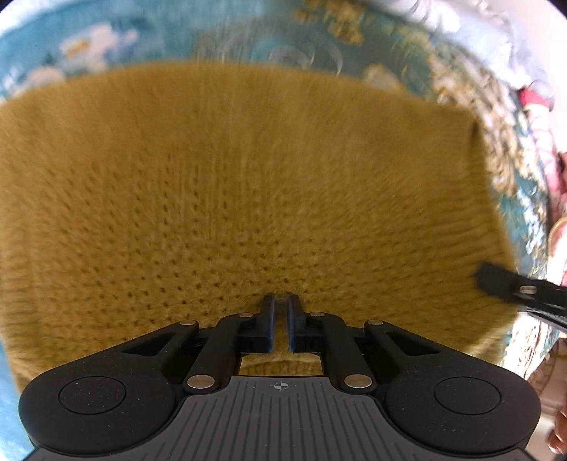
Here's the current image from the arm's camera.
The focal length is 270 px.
Taking depth into account, what's the distance between the spot at (342, 292) and the spot at (141, 366) (m)?
0.121 m

For this image, determine the depth of the spot at (377, 282). I need it in m.
0.161 m

The spot at (251, 261) vs the spot at (161, 368): is the first one farther from the camera?
Yes

I need the actual distance from the spot at (318, 187) to the spot at (161, 368), not the on-screen one. I need it in m.
0.133 m

For the spot at (359, 286) and the spot at (141, 366), which is farther from the camera?
The spot at (359, 286)

how far is the spot at (359, 286) from the spot at (377, 282) in real life
I need it in m.
0.013 m

